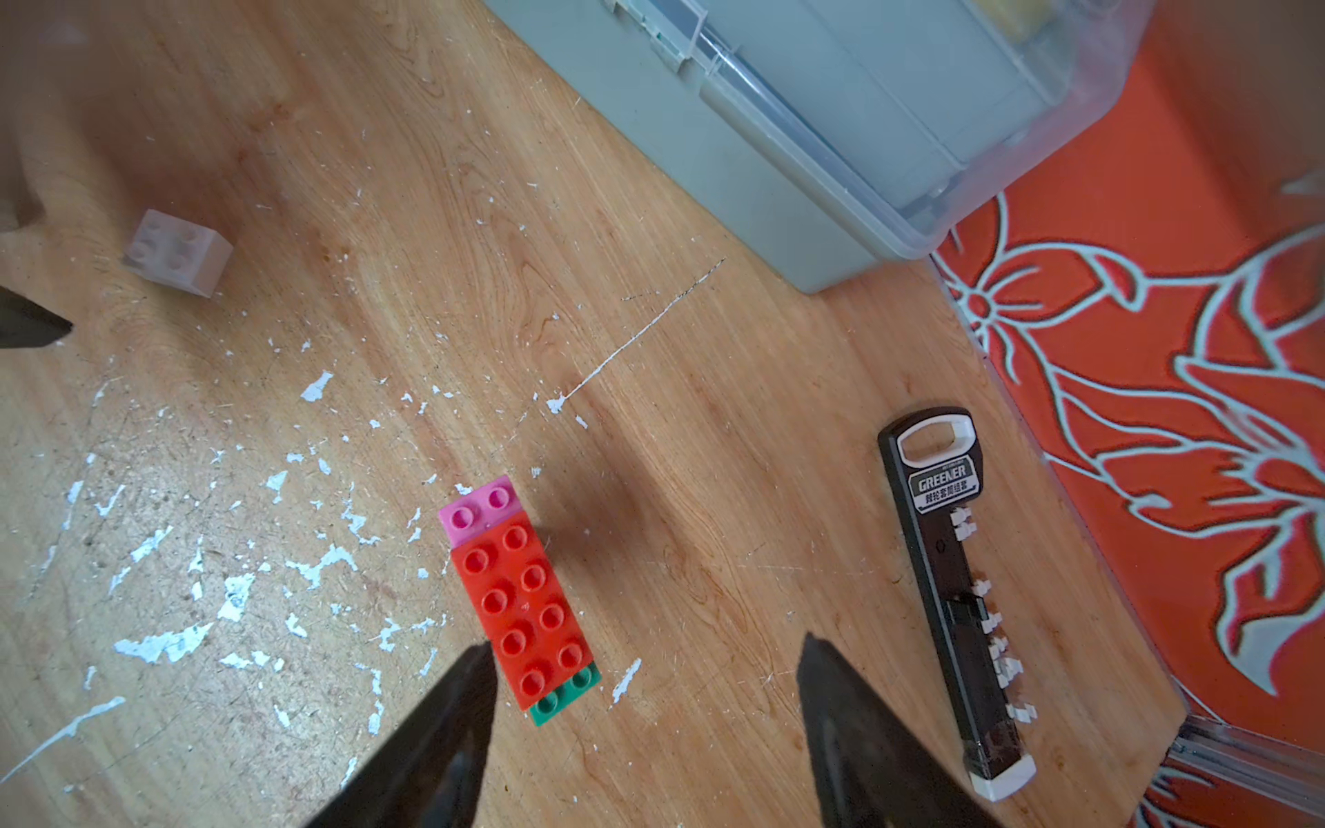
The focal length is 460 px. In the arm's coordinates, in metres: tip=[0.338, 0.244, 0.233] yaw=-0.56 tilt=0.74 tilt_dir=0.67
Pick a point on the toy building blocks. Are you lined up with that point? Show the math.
Toy building blocks: pixel (522, 608)
Where the gripper would land if lowered vertically: (553, 564)
Error right in the image: about -0.022 m
Error up in the image: about -0.006 m
Image right, in the arm's axes = (cos(yaw), sin(yaw)) = (cos(-0.56), sin(-0.56)) = (0.847, -0.531)
Image up, in the arm's axes = (-sin(yaw), cos(yaw)) = (0.531, 0.847)
Move = error right * image right + error up * image up = -0.022 * (0.847, -0.531) + (-0.006) * (0.531, 0.847) = (-0.022, 0.007) m
Target = tip + move = (0.338, 0.244) + (-0.022, 0.007) = (0.316, 0.251) m
Length of the move = sqrt((-0.022)^2 + 0.007^2) = 0.023 m
Lined up (within 0.02 m)? 0.023 >= 0.02, so no
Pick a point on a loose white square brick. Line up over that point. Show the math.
Loose white square brick: pixel (177, 253)
Where the gripper would land if lowered vertically: (553, 564)
Error right in the image: about -0.212 m
Error up in the image: about 0.156 m
Image right, in the arm's axes = (cos(yaw), sin(yaw)) = (cos(-0.56), sin(-0.56)) = (0.847, -0.531)
Image up, in the arm's axes = (-sin(yaw), cos(yaw)) = (0.531, 0.847)
Move = error right * image right + error up * image up = -0.212 * (0.847, -0.531) + 0.156 * (0.531, 0.847) = (-0.097, 0.245) m
Target = tip + move = (0.338, 0.244) + (-0.097, 0.245) = (0.241, 0.489) m
Length of the move = sqrt((-0.097)^2 + 0.245^2) = 0.264 m
Lined up before moving (within 0.02 m)? 0.264 >= 0.02, so no
